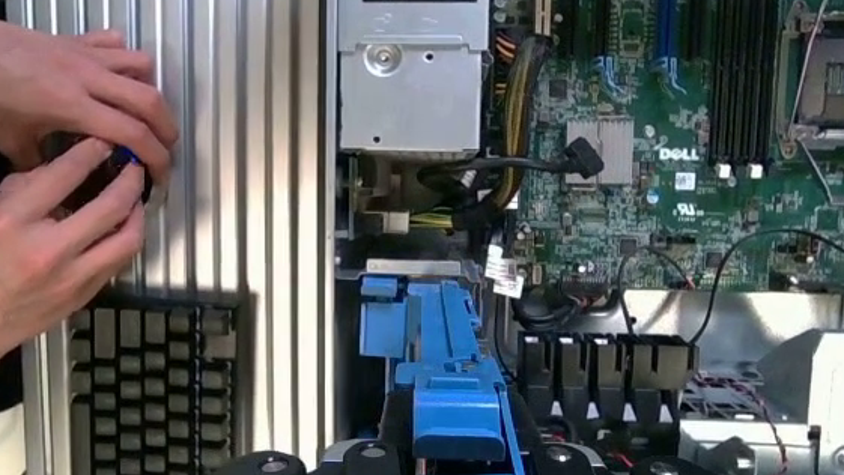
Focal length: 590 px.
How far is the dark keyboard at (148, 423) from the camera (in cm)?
44.3
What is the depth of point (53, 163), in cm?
37.5
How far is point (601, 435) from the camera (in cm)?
33.5
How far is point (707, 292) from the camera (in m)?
0.42
